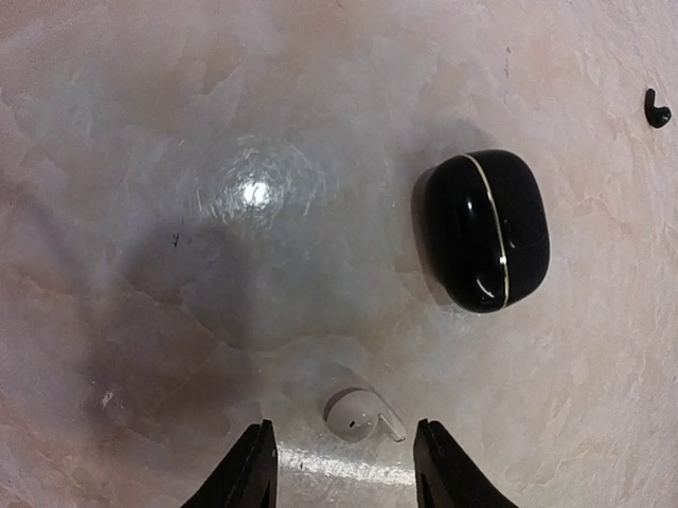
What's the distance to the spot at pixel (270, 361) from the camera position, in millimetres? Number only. 111
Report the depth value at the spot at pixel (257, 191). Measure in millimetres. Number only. 108
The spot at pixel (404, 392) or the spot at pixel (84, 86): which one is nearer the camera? spot at pixel (84, 86)
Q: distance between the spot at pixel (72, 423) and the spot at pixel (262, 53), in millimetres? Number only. 135
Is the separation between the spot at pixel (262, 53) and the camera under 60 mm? no
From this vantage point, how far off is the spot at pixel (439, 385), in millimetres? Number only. 129
